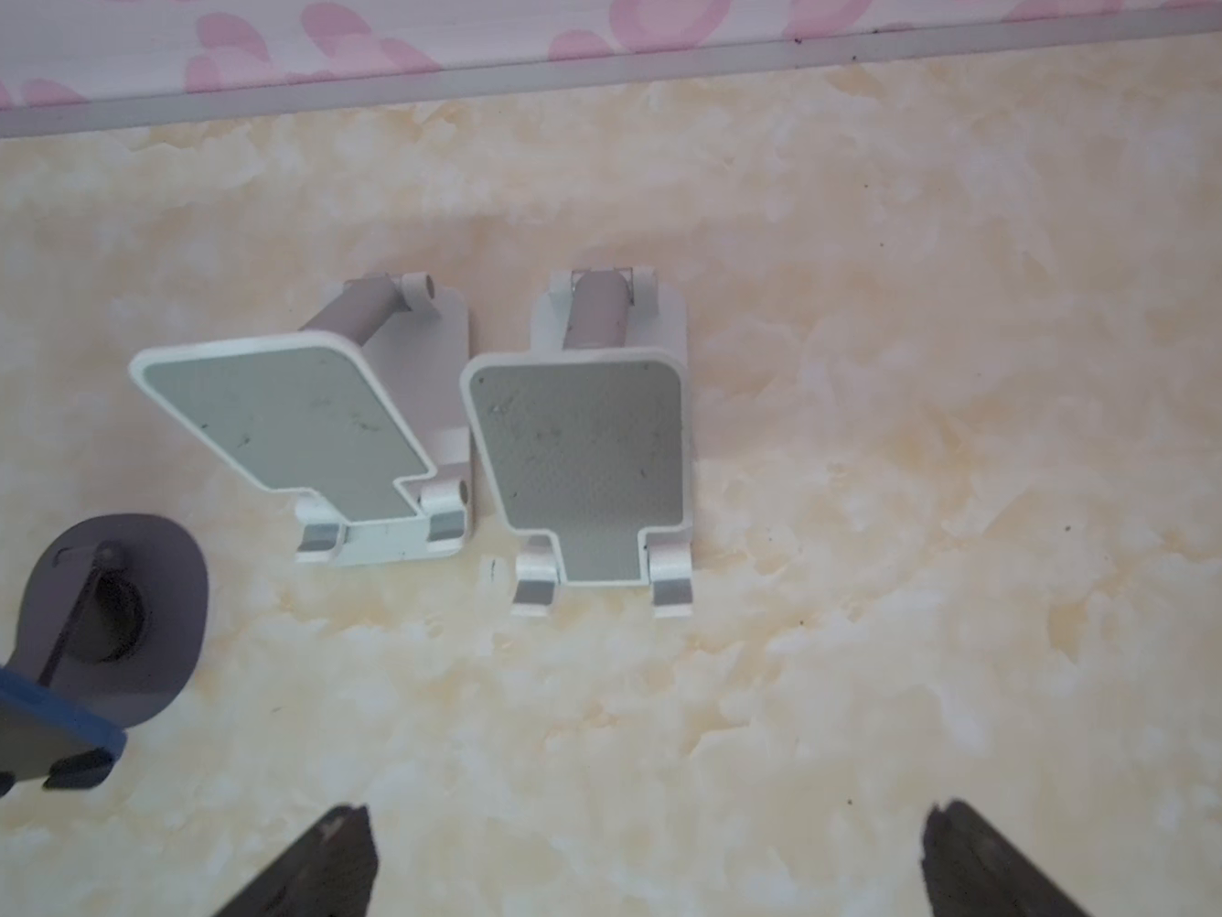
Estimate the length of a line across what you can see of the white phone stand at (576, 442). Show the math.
Physical span ≈ 12.4 cm
Edges: (571, 272), (581, 585)
Span in pixels = √((581 − 571)² + (585 − 272)²) = 313 px
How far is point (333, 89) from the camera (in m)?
0.312
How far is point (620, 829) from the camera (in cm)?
22.8
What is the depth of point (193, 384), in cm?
17.2
